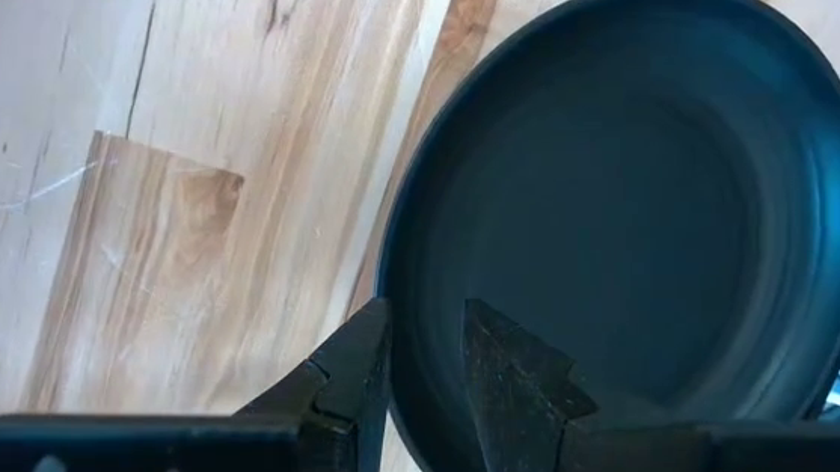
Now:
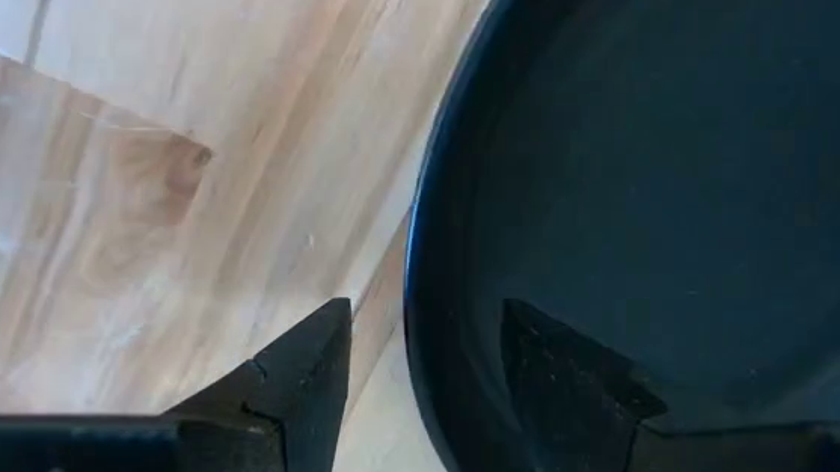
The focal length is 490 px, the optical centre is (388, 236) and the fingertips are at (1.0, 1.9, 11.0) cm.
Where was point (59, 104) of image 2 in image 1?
[145, 160]
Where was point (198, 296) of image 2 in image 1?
[244, 281]
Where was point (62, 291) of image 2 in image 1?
[153, 288]
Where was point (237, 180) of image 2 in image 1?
[263, 194]
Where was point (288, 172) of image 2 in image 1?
[296, 185]
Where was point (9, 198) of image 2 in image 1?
[116, 226]
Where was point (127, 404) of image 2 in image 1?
[202, 371]
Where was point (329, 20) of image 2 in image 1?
[309, 83]
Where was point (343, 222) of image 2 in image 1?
[337, 217]
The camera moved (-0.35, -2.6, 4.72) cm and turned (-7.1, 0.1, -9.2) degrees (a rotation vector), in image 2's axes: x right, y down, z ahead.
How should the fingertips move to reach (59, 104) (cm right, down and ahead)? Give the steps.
Match in image 1: (145, 160)
Lens distortion: small
Corrected for the turn = (145, 160) rotated by (7.1, -0.1, 9.2) degrees = (157, 57)
Shift in x = 157 − 59 = 98 px
Pixels from centre = 157 − 388 = -231 px
Depth = (focal length × move right − pixels from centre × move ahead) ÷ shift = (490 × (-0.35) − (-231) × 4.72) ÷ 98 = (-171.5 − (-1090.32)) ÷ 98 = 918.82 ÷ 98 = 9.4 cm
Right of the camera = (x − centre x) × depth ÷ focal length = (59 − 388) × 9.4 ÷ 490 = -6.3 cm
Down from the camera = (y − centre y) × depth ÷ focal length = (104 − 236) × 9.4 ÷ 490 = -2.5 cm
From the fingertips = (right, down, depth) − fingertips = (-6.3, -2.5, 9.4) − (1.0, 1.9, 11.0) = (-7.3, -4.4, -1.6) cm
Between the fingers? no
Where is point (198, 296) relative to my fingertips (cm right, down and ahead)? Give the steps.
Match in image 1: (244, 281)
Lens distortion: small
Corrected for the turn = (244, 281) rotated by (7.1, -0.1, 9.2) degrees = (243, 197)
Shift in y = 197 − 296 = -99 px
Pixels from centre = 197 − 236 = -39 px
Depth = (focal length × move down − pixels from centre × move ahead) ÷ shift = (490 × (-2.6) − (-39) × 4.72) ÷ (-99) = (-1274 − (-184.08)) ÷ (-99) = -1089.92 ÷ (-99) = 11.0 cm
Right of the camera = (x − centre x) × depth ÷ focal length = (198 − 388) × 11.0 ÷ 490 = -4.3 cm
Down from the camera = (y − centre y) × depth ÷ focal length = (296 − 236) × 11.0 ÷ 490 = 1.3 cm
From the fingertips = (right, down, depth) − fingertips = (-4.3, 1.3, 11.0) − (1.0, 1.9, 11.0) = (-5.3, -0.6, 0.0) cm
Between the fingers? no
